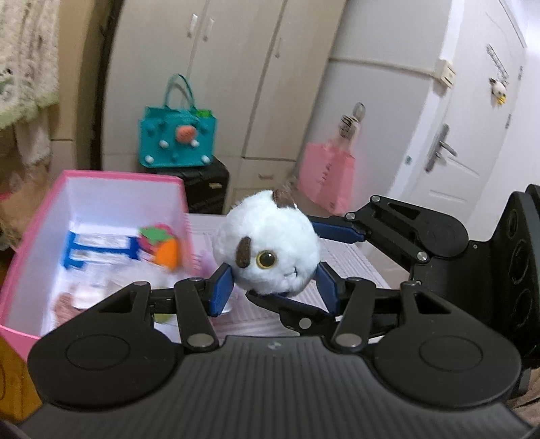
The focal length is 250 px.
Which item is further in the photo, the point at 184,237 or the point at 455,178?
the point at 455,178

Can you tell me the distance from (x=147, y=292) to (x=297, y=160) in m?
1.41

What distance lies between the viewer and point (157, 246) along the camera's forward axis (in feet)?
1.15

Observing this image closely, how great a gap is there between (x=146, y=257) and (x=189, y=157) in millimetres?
652

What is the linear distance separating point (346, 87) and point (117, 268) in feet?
3.98

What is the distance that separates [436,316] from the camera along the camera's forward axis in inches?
2.50

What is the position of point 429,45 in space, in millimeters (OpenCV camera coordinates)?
(588, -616, 666)

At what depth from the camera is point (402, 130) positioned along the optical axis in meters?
0.84

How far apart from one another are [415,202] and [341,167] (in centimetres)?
37.9

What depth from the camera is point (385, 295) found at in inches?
3.72

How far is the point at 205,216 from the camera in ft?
1.65

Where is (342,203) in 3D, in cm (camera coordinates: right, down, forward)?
(30.2, -2.6, 107.4)

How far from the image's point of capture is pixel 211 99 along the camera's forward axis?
1020 mm

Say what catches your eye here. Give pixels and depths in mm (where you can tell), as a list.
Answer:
- open pink box (55, 248)
- striped worktop (351, 267): 499 mm
- felt carrot (167, 255): 325 mm

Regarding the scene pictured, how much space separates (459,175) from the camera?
103.0 cm

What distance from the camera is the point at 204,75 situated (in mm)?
939

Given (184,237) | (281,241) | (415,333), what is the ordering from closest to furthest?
(415,333) < (281,241) < (184,237)

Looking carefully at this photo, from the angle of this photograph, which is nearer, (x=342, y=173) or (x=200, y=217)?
(x=200, y=217)
